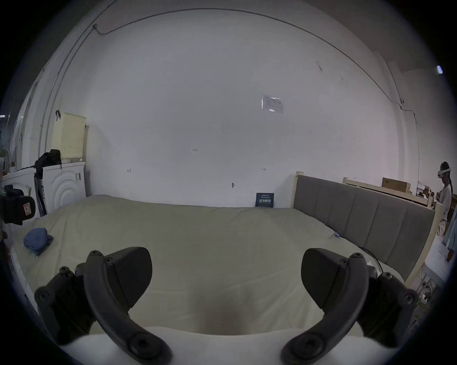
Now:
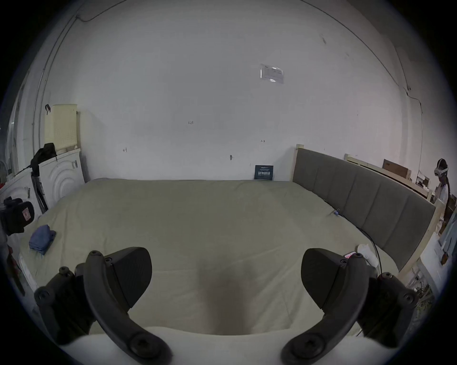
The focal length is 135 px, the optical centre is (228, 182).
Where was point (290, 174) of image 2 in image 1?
[291, 201]
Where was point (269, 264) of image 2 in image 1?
[270, 288]
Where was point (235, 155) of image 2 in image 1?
[236, 183]
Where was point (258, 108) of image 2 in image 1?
[259, 137]
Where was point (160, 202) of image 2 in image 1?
[161, 225]
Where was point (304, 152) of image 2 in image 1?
[304, 178]
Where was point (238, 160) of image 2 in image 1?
[240, 188]
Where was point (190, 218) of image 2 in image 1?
[191, 242]
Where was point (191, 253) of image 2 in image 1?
[190, 276]
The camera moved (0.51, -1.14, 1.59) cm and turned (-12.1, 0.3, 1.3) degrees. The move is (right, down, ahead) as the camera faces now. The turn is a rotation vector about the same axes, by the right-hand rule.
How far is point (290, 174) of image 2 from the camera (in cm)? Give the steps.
In image 1: (291, 201)
Lens distortion: small
With the camera's turn undone = (291, 201) rotated by (12.1, -0.3, -1.3) degrees = (290, 171)
Disparity in y = 171 − 174 = -3 px, too small to triangulate
Depth by eye ≈ 123.6 cm
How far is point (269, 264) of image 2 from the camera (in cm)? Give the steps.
In image 1: (270, 288)
Lens distortion: too large to triangulate
Depth by eye ≈ 36.6 cm
